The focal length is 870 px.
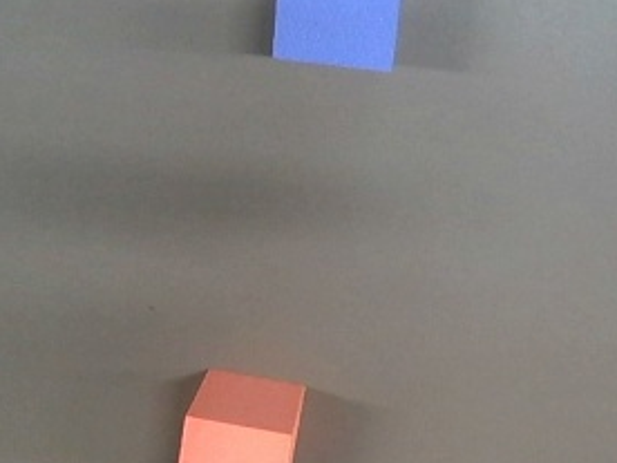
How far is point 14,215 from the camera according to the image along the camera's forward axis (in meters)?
0.534

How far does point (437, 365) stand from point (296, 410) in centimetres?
9.0

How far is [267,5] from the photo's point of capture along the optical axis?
47.6 centimetres

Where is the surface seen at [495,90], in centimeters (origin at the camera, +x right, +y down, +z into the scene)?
(10.5, -7.9, 47.4)

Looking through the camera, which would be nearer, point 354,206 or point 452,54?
point 452,54

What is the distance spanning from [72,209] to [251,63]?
0.460 feet

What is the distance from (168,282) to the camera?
536 mm

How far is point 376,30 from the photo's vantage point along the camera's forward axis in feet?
1.363

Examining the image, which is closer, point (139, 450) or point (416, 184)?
point (416, 184)

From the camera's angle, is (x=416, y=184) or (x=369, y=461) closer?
(x=416, y=184)

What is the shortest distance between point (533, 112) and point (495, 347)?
0.146m

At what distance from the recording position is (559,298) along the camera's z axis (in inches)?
19.98

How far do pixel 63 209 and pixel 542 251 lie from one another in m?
0.284

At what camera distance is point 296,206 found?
1.674 ft

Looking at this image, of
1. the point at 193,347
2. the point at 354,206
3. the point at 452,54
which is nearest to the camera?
the point at 452,54

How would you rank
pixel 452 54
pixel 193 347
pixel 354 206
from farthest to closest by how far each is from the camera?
pixel 193 347 > pixel 354 206 > pixel 452 54

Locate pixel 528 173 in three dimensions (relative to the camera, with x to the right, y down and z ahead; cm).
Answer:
(12.6, -3.3, 48.6)

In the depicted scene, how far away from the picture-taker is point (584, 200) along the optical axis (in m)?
0.487

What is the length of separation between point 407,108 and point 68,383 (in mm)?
277

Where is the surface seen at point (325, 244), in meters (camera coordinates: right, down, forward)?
(0.011, 0.008, 0.516)

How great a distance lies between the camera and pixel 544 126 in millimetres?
477

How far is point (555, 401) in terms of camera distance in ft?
1.736

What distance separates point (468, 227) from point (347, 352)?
109 mm
